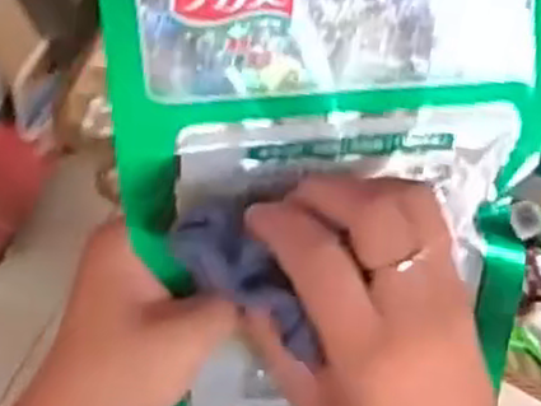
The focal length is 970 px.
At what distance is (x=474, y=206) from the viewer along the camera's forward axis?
16.30 inches

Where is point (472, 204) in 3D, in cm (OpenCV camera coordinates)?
(8.7, 0.1, 41.2)

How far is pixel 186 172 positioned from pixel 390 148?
0.271ft

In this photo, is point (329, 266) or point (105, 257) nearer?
point (329, 266)

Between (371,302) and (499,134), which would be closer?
(371,302)

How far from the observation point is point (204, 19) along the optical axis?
363mm

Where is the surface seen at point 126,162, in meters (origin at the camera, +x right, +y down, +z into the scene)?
(-0.053, -0.015, 0.364)

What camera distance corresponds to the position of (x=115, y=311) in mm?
371

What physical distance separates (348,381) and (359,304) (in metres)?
0.027

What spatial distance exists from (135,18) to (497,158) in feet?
0.521

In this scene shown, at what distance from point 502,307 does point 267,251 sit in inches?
5.90

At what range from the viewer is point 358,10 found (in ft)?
1.245

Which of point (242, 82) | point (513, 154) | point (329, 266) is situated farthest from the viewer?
point (513, 154)

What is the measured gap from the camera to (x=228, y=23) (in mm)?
367

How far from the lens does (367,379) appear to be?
12.96 inches

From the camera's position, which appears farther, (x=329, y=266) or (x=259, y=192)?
(x=259, y=192)

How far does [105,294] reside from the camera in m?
0.372

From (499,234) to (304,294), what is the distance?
132mm

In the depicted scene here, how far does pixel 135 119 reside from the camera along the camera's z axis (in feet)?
1.184

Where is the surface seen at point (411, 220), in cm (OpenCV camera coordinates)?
(5.1, 0.6, 34.2)

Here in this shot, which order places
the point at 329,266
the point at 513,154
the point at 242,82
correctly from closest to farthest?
the point at 329,266
the point at 242,82
the point at 513,154

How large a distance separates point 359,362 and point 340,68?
4.68 inches

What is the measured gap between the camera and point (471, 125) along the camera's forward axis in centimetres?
40.3
